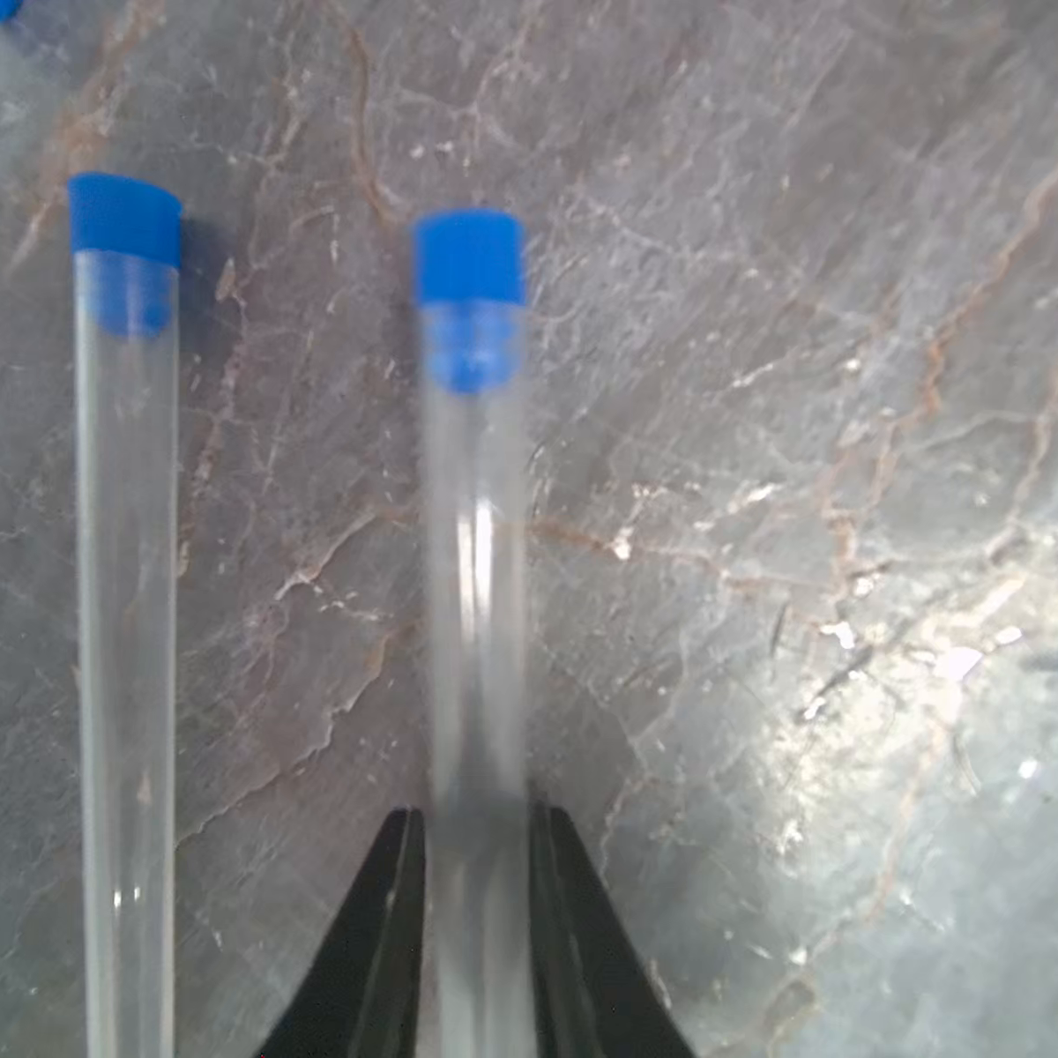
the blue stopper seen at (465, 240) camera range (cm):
8.9
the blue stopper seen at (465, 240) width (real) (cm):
1.6
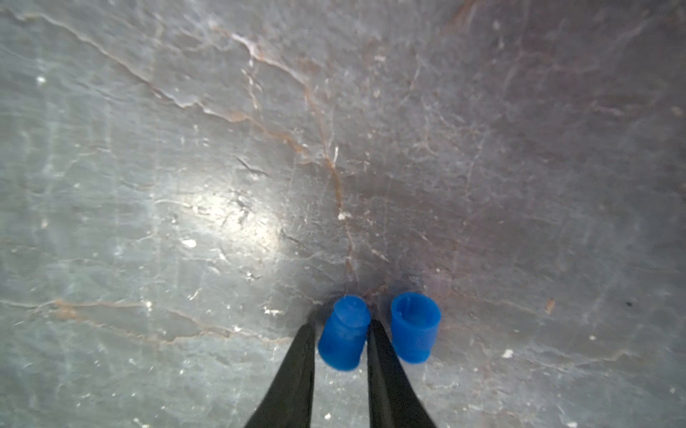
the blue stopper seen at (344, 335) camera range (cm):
8.5
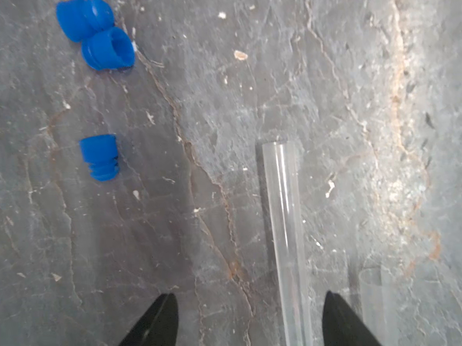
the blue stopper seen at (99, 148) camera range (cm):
12.9
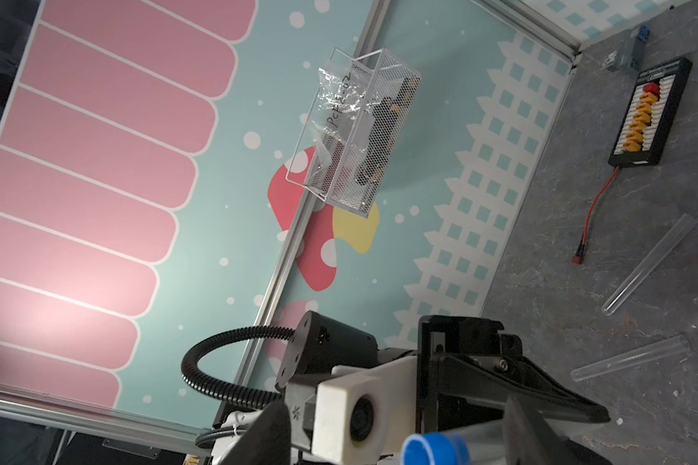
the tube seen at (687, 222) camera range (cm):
41.2
